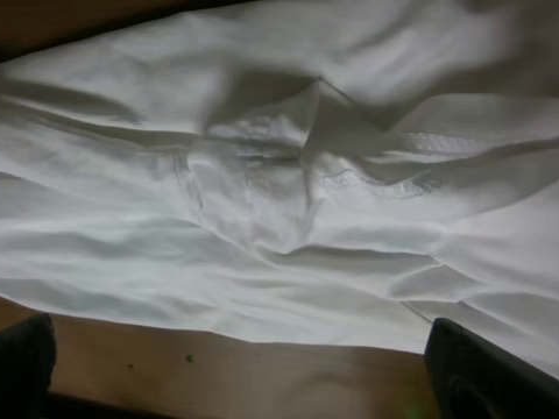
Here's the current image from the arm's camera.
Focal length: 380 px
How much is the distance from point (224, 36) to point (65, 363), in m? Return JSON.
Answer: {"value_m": 0.297}
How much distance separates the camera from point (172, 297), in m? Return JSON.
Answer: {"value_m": 0.219}
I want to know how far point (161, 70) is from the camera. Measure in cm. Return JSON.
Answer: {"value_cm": 14.8}
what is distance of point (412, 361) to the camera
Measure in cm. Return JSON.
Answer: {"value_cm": 23.2}
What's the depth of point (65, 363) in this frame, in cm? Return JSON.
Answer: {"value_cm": 29.9}
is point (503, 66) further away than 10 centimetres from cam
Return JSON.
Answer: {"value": true}
